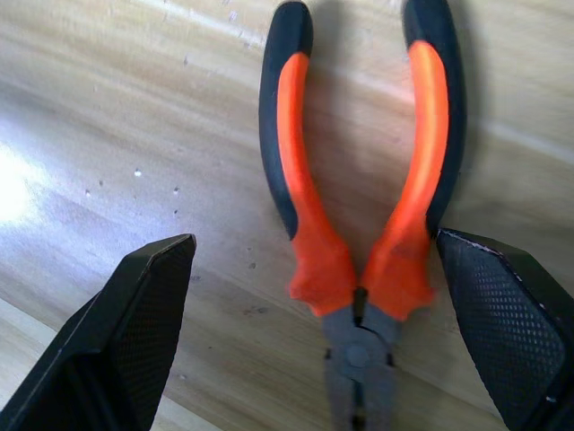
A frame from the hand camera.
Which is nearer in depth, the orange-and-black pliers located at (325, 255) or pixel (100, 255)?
The orange-and-black pliers located at (325, 255)
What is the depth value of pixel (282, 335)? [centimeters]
Approx. 11.9 cm
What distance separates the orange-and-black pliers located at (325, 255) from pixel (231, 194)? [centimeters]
Approx. 3.7 cm
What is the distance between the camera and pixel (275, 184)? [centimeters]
Approx. 10.6 cm
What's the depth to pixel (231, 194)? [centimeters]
Approx. 11.8 cm
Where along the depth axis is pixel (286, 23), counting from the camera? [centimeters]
Approx. 10.1 cm
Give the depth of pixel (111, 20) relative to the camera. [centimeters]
Approx. 12.2 cm
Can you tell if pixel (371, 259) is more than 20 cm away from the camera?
No
